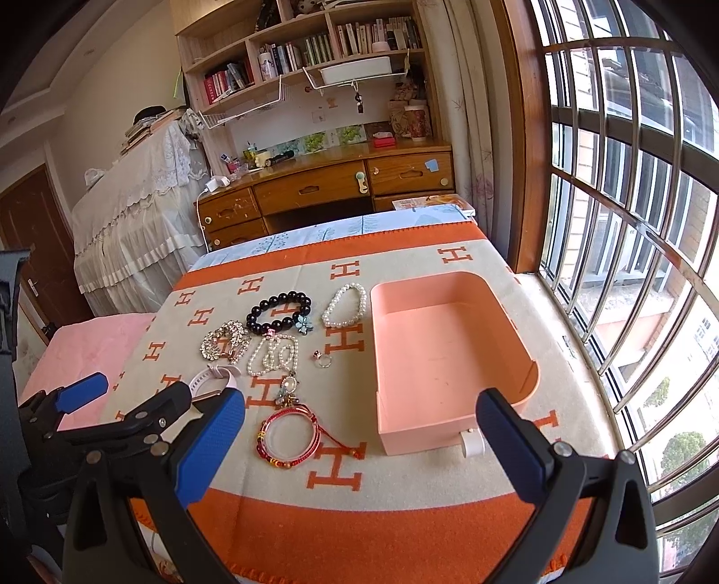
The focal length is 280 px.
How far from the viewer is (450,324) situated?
0.979ft

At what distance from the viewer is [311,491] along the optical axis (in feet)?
0.617

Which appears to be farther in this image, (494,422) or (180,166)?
(180,166)

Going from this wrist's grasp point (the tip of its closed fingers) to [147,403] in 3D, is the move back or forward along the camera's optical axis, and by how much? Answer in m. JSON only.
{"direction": "back", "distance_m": 0.027}

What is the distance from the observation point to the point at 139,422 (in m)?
0.085

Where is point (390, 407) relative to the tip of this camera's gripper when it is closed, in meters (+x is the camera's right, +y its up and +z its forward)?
(0.026, -0.051, 0.105)

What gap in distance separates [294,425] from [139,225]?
4.900 feet

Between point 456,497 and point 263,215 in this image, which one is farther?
point 263,215

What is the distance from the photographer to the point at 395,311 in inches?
12.97

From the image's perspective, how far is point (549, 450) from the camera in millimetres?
60

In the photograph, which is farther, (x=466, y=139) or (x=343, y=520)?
(x=466, y=139)

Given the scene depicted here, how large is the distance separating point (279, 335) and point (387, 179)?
862mm

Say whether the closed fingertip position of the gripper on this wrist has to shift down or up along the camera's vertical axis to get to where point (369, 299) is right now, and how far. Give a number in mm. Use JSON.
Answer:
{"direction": "up", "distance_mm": 50}

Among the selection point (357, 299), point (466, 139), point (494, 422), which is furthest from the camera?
point (466, 139)

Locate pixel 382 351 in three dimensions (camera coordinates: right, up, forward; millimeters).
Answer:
(23, -44, 286)

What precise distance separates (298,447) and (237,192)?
1147 millimetres

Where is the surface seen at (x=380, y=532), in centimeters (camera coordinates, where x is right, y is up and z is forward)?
(1.5, -16.5, 15.3)

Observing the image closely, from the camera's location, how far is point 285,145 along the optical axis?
53.24 inches

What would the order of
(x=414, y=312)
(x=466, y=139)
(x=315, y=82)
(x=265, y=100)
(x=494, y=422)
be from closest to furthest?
(x=494, y=422) → (x=414, y=312) → (x=466, y=139) → (x=315, y=82) → (x=265, y=100)

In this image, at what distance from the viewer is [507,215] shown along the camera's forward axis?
0.859 meters

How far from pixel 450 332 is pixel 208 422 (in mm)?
258

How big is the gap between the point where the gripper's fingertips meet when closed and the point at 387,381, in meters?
0.134

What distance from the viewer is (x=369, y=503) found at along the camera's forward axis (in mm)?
174

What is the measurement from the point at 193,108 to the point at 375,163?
3.417ft

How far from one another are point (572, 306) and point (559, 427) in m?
0.662

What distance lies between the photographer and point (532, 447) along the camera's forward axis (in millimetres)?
63

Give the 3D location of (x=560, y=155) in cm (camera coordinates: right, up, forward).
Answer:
(59.9, 46.2, 56.4)
